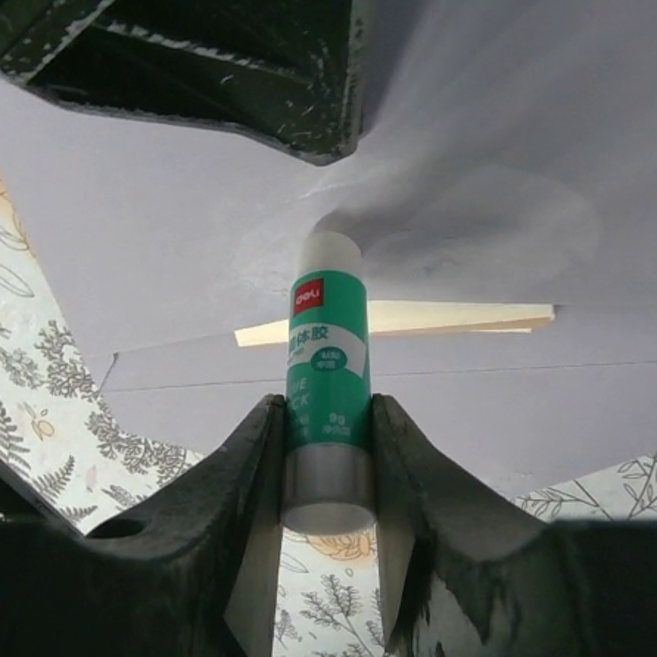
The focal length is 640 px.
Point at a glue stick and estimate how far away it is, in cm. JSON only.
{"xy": [327, 482], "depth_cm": 12.3}
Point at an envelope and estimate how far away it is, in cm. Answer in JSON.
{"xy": [584, 173], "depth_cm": 15.4}
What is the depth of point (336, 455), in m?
0.126
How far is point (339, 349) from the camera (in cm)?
14.2
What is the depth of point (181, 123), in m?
0.130
